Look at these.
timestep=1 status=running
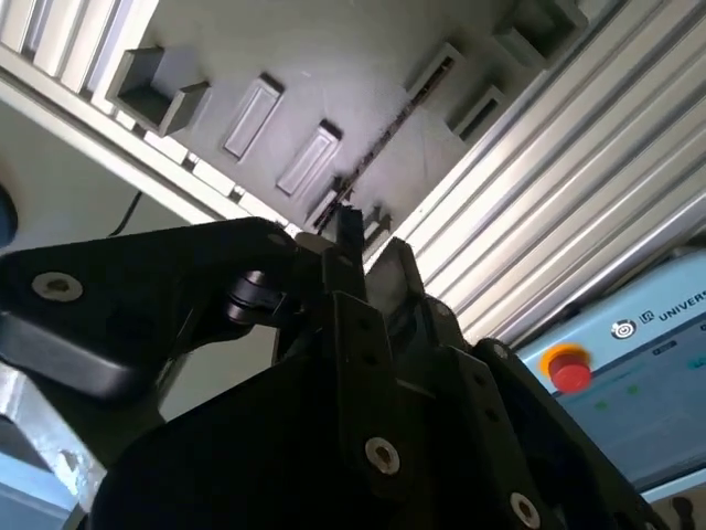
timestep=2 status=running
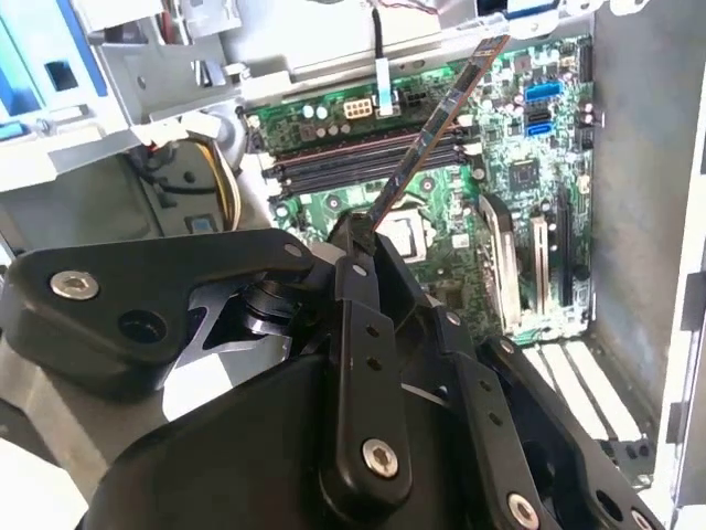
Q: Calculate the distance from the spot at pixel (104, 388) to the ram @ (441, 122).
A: I get 0.140 meters.
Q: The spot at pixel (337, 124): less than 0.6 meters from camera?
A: yes
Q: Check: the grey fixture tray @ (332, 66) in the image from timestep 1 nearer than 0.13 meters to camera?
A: no
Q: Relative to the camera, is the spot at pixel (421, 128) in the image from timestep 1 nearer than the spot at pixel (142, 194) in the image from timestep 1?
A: yes
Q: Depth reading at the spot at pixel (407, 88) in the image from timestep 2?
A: It's about 0.308 meters away.
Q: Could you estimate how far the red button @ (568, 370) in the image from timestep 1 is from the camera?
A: About 0.321 meters from the camera.
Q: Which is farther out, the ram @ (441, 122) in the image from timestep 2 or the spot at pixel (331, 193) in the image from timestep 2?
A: That's the spot at pixel (331, 193) in the image from timestep 2.
